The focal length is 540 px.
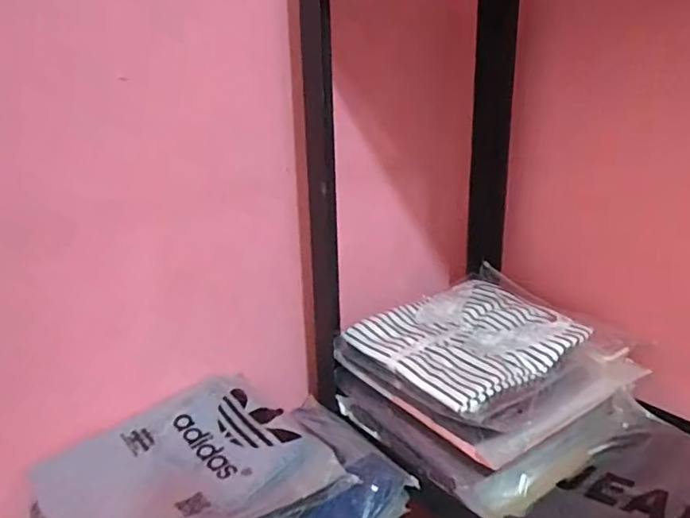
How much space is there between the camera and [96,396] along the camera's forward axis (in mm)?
717

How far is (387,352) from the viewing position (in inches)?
31.13

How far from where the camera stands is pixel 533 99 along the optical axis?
0.921m

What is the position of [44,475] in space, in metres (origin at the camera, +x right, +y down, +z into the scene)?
(-0.381, 0.274, 0.678)

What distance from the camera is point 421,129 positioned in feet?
3.302

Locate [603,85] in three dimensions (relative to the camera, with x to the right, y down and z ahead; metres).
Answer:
(0.427, -0.287, 0.885)

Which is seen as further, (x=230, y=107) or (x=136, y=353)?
(x=230, y=107)

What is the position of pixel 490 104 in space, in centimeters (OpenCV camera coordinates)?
(25.4, -26.9, 93.4)

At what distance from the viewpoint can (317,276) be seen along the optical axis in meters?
0.795

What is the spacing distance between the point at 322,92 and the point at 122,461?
0.556m

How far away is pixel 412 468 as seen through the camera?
28.61 inches

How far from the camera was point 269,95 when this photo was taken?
36.68 inches

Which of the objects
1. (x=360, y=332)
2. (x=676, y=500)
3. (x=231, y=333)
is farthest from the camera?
(x=231, y=333)

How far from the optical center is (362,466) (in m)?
0.728

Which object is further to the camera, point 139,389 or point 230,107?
point 230,107

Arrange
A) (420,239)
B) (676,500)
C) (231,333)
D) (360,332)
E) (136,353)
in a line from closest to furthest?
1. (676,500)
2. (136,353)
3. (360,332)
4. (231,333)
5. (420,239)

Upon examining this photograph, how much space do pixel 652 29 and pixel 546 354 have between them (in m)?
0.530

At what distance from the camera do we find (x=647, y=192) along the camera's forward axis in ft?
2.970

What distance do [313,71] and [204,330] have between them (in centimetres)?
44.6

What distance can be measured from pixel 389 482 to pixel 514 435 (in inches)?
6.96

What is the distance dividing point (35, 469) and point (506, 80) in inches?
35.78

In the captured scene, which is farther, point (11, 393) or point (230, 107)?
point (230, 107)

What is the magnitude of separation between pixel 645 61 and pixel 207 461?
34.93 inches
